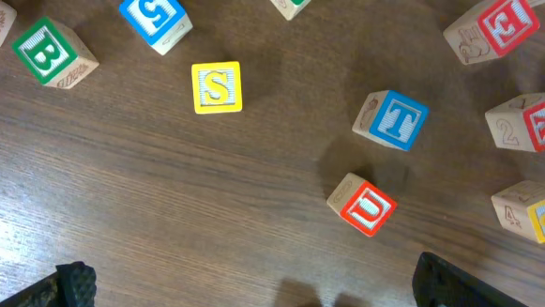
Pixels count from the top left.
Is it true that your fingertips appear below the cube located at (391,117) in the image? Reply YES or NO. YES.
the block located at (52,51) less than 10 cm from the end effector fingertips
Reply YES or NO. NO
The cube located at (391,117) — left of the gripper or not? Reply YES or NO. NO
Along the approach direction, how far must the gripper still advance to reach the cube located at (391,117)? 12.0 cm in the pointing direction.
